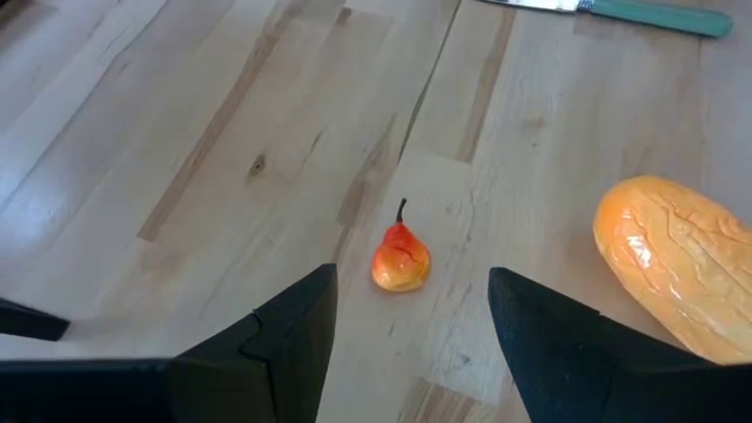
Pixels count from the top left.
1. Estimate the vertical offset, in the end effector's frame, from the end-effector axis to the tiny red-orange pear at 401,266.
down 3 cm
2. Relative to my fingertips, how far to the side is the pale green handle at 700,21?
right 22 cm
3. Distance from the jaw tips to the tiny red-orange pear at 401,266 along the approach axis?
7 cm
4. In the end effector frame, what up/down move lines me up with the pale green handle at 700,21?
up 9 cm
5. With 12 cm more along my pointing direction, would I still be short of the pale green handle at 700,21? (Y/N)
Y
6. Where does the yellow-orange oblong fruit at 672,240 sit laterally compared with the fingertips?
right 11 cm
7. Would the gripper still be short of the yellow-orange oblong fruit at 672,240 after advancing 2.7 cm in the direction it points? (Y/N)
Y
